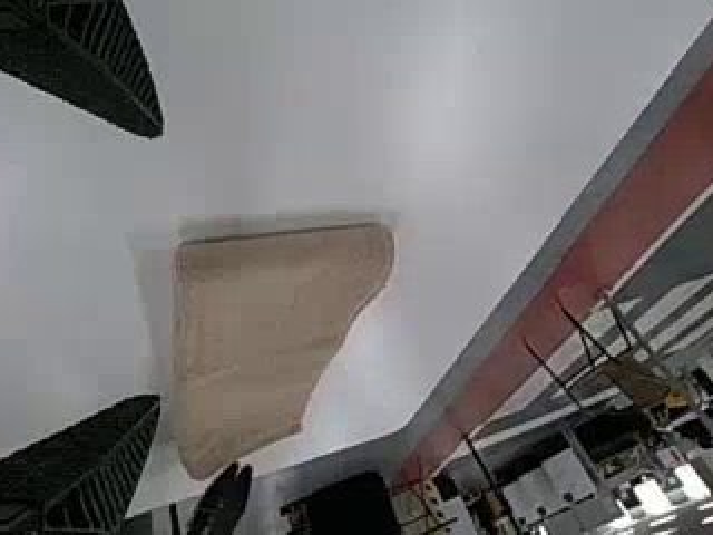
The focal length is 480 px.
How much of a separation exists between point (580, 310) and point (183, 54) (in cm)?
379.7

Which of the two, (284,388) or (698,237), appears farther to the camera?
(698,237)

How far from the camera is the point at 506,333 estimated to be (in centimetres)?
338.7

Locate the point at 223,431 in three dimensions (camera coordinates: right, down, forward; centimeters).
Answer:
(-16.7, 20.6, 60.7)

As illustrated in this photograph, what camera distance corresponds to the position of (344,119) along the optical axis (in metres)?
0.32

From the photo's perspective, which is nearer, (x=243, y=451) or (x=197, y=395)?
(x=197, y=395)

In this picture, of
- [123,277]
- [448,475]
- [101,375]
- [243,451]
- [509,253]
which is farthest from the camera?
[448,475]

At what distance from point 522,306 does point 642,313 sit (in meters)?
1.94

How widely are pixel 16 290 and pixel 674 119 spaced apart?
2.41 m

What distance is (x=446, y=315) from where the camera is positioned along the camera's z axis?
2.057 ft

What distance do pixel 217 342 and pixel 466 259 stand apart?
10.86 inches

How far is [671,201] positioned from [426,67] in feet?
9.69

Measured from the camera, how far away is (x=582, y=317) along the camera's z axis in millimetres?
3702

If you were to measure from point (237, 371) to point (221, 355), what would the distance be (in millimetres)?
46

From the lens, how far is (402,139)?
0.36m

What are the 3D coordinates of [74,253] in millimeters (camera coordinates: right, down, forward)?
(-192, -10, 327)

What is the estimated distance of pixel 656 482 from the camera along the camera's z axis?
745.7cm

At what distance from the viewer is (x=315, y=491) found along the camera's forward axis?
15.618 feet

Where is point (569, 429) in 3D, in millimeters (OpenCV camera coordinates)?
(3486, 2647, 7870)

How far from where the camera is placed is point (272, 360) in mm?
527

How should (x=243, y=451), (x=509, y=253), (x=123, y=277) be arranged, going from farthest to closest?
1. (x=243, y=451)
2. (x=509, y=253)
3. (x=123, y=277)

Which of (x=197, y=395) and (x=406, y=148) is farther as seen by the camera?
(x=197, y=395)

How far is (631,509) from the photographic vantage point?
7.41 m
